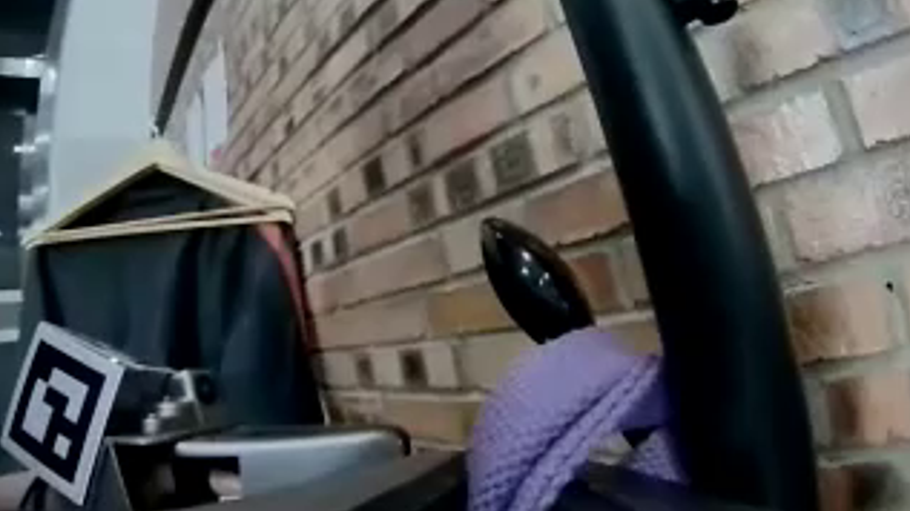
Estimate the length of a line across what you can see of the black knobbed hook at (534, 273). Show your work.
True span ≈ 2.1 cm
Opposite edges: (498, 294), (560, 259)
Span in pixels = sqrt((560 - 498)^2 + (294 - 259)^2) = 71 px
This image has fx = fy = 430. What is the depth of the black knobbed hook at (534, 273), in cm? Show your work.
Depth = focal length * true span / span in pixels = 430 * 2.1 / 71 = 12.7 cm
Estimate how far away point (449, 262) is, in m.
0.457
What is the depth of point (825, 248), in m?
0.238
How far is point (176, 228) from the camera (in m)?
0.610
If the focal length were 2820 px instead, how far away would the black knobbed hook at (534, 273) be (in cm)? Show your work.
Depth = focal length * true span / span in pixels = 2820 * 2.1 / 71 = 83.4 cm
